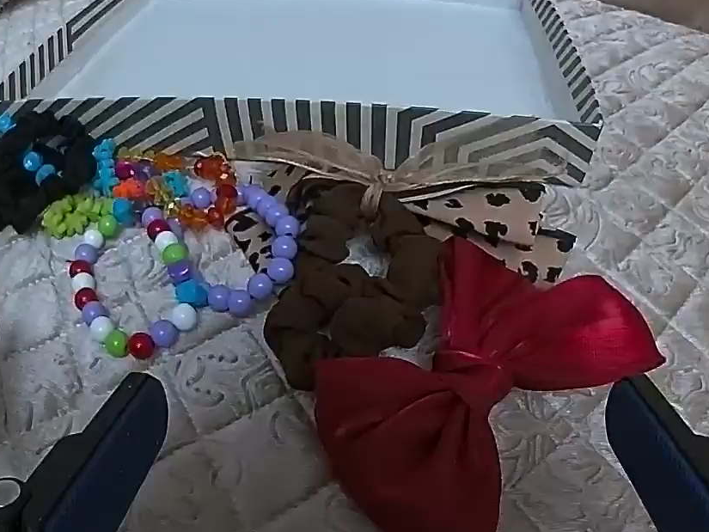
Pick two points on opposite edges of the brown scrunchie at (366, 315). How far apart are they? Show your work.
Actual span ≈ 4.6 cm
Edge pixels: (293, 279), (428, 306)
Span in pixels = sqrt((428 - 293)^2 + (306 - 279)^2) = 138 px
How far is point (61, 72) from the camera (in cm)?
30.3
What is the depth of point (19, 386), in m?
0.16
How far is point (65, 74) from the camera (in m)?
0.31
